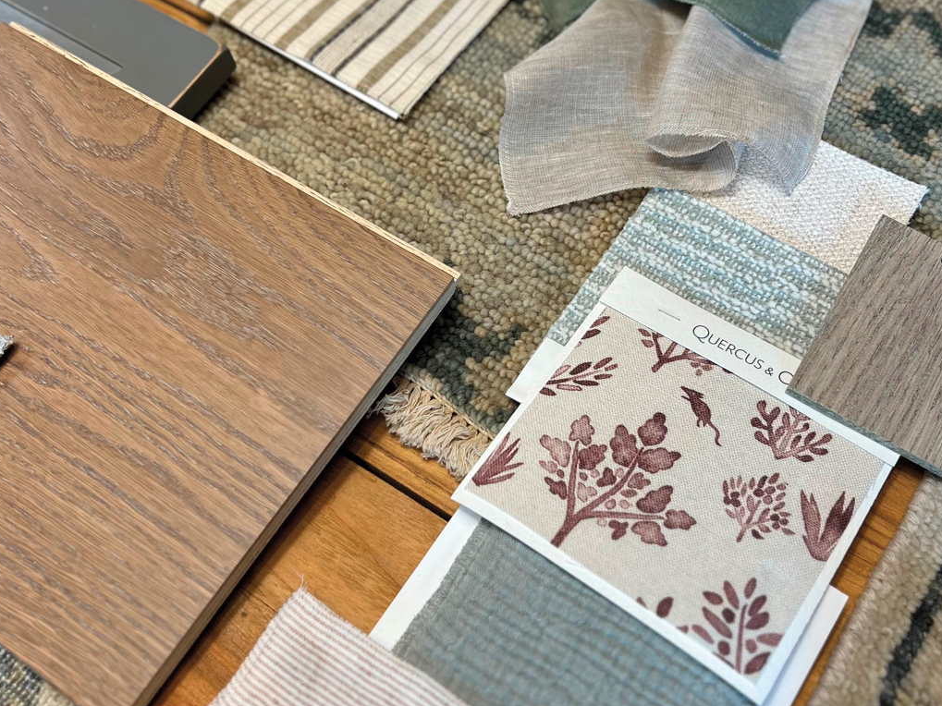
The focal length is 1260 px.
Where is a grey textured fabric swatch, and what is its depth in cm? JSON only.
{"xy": [677, 93], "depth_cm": 57.3}
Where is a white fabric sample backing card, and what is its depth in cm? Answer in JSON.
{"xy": [685, 481], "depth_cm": 51.3}
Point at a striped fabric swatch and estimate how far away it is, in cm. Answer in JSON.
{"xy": [352, 5], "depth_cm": 65.6}
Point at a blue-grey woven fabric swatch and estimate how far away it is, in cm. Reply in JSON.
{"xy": [581, 682], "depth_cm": 48.6}
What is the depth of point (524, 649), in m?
0.493
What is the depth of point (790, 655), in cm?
49.3
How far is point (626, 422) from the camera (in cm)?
52.5
